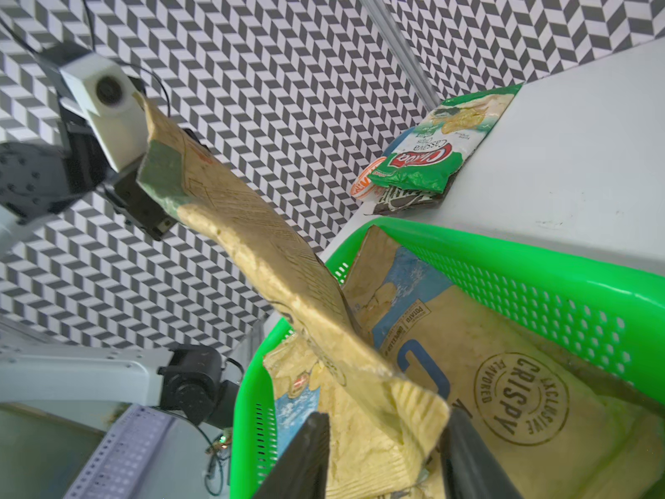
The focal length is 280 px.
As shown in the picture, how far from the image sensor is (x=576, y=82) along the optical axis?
0.367m

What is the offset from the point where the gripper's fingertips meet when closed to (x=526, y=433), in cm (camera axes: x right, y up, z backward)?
(8.2, -2.9, -2.9)

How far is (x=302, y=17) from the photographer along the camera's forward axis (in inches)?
25.11

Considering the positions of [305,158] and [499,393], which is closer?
[499,393]

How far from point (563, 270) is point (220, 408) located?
471 millimetres

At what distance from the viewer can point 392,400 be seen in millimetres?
80

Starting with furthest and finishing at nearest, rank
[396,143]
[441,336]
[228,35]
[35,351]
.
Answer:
1. [396,143]
2. [228,35]
3. [35,351]
4. [441,336]

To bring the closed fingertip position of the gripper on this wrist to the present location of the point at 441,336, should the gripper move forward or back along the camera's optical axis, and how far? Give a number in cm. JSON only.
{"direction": "forward", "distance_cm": 8.8}

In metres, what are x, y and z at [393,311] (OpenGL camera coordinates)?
(0.050, -0.047, -0.217)

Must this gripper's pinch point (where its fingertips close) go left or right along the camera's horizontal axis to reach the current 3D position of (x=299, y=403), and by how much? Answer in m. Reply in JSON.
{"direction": "left", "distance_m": 0.043}

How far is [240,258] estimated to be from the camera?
0.108m

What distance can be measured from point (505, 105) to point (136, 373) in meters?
0.692

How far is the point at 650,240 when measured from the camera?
184 mm

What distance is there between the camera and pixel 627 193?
219 millimetres

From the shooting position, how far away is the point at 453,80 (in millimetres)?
643

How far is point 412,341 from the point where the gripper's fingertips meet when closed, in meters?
0.106

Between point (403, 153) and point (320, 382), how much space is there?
1.507 ft

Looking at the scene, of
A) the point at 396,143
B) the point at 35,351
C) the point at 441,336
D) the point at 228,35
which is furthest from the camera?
the point at 396,143

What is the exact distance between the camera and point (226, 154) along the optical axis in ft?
2.180

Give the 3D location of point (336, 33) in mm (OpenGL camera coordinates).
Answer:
(14, 463, -662)

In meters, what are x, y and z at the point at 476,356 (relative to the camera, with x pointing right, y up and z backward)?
(0.089, -0.061, -0.159)

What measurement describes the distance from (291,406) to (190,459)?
0.379 meters

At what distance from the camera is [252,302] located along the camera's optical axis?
0.749 meters

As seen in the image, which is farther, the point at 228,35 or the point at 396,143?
the point at 396,143

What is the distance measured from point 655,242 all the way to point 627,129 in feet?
0.492

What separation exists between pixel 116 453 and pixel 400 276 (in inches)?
33.09

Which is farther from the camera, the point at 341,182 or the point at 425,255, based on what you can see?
the point at 341,182
